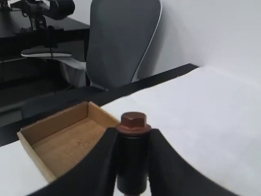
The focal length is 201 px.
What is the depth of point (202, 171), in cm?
35.4
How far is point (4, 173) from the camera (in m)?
0.33
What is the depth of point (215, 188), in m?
0.06
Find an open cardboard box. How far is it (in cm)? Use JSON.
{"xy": [61, 136], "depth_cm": 41.1}
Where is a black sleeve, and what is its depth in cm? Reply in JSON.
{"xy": [131, 164], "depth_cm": 10.6}
